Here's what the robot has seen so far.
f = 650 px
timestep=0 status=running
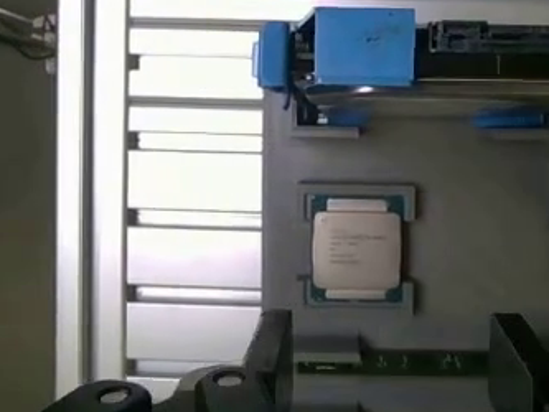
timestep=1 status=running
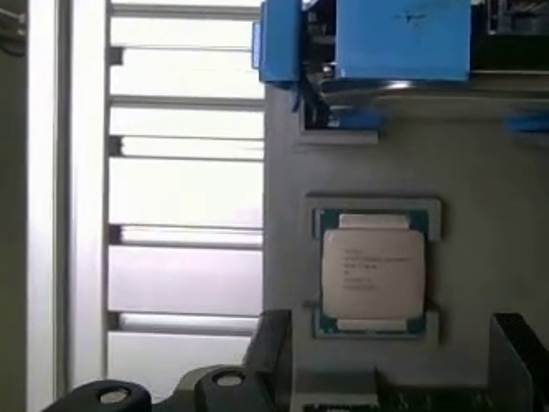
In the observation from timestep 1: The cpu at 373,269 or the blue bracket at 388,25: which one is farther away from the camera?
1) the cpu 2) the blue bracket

1) the cpu

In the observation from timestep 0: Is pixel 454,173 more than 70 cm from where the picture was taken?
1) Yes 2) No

2) No

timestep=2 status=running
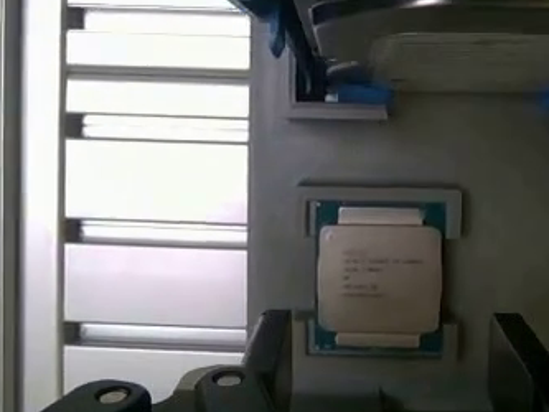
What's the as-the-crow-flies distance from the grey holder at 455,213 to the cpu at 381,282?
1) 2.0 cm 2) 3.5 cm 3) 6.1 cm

2) 3.5 cm

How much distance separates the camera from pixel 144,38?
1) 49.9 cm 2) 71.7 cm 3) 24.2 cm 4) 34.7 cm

3) 24.2 cm

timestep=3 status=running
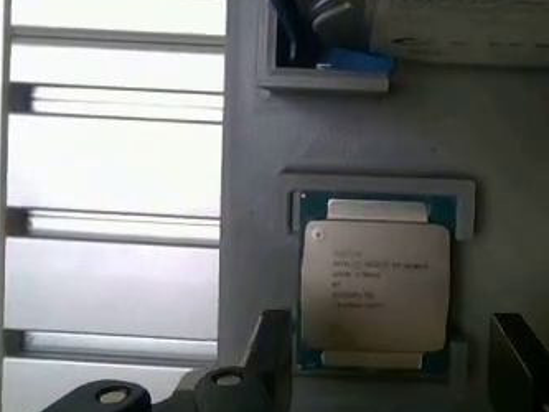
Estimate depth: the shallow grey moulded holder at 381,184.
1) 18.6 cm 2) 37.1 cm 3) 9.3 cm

1) 18.6 cm

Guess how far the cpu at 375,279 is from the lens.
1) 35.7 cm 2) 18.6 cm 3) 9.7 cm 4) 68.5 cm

2) 18.6 cm

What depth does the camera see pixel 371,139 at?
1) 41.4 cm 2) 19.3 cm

2) 19.3 cm

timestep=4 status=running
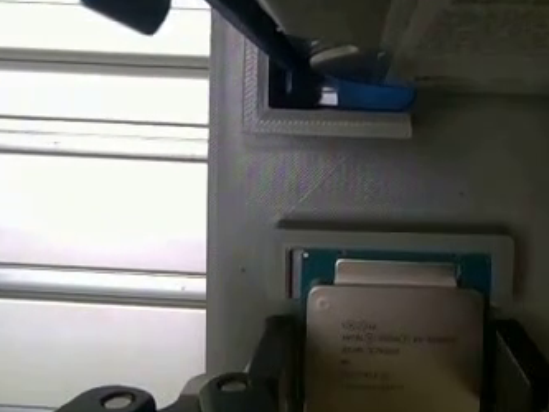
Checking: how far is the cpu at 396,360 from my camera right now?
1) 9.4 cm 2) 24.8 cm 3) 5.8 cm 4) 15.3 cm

4) 15.3 cm

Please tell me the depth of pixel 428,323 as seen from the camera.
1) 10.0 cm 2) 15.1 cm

2) 15.1 cm

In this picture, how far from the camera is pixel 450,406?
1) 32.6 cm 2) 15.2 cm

2) 15.2 cm

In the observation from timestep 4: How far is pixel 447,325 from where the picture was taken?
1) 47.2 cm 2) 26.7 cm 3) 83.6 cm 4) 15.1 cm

4) 15.1 cm

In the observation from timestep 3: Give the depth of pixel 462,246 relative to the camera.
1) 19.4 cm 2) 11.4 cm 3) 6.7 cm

1) 19.4 cm

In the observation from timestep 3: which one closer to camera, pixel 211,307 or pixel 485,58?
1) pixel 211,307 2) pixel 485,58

2) pixel 485,58

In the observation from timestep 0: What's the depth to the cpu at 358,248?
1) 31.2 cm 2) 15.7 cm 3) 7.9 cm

1) 31.2 cm

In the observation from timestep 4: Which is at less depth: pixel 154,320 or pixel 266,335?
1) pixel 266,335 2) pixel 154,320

1) pixel 266,335

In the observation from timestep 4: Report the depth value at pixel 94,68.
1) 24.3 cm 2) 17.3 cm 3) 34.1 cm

2) 17.3 cm

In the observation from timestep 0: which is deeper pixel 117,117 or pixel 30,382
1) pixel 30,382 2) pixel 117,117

1) pixel 30,382

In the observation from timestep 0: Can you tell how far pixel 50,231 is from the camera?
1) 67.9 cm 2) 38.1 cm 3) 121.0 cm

3) 121.0 cm

